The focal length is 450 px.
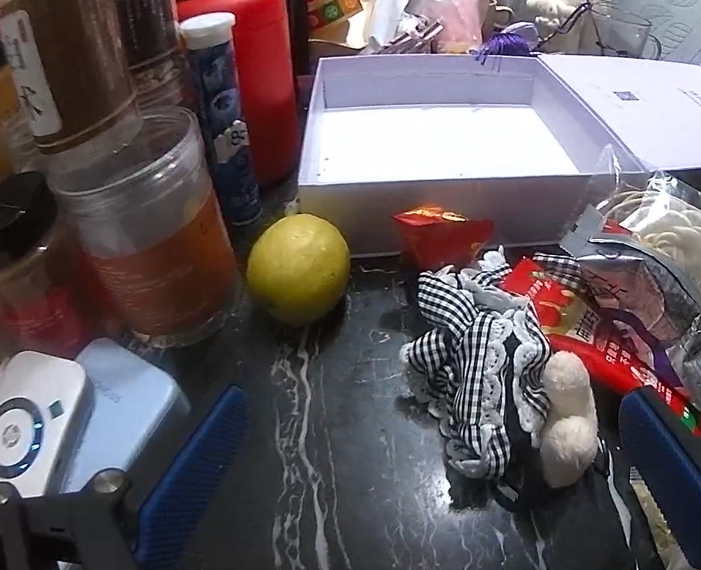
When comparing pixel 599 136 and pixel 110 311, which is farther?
pixel 599 136

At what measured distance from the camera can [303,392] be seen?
0.225 m

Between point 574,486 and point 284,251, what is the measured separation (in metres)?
0.180

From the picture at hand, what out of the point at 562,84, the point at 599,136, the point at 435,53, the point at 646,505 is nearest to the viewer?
the point at 646,505

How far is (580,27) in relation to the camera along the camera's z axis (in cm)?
41.2

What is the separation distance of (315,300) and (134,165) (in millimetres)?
111

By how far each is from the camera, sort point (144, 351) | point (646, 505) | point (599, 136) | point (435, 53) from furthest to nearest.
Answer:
point (435, 53) > point (599, 136) > point (144, 351) > point (646, 505)

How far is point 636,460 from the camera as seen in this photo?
89mm

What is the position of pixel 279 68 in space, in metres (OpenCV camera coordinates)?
(-0.057, -0.155, 0.299)

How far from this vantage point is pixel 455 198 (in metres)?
0.252

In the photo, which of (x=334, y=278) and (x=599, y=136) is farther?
(x=599, y=136)

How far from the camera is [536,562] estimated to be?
0.504 feet

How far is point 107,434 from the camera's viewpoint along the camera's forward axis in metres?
0.180

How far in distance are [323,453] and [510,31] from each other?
46.0 centimetres

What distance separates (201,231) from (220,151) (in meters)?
0.081

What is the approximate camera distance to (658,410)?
0.085 m

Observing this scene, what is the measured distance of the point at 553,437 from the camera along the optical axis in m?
0.151

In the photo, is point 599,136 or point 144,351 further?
point 599,136

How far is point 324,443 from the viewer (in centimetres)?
20.5

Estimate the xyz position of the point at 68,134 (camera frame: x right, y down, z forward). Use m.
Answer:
(-0.131, -0.063, 0.166)

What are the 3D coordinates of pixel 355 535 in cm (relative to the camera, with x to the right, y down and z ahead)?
(-0.2, 10.8, 17.3)

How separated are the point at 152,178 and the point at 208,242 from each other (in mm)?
51

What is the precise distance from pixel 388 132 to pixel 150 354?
0.274m
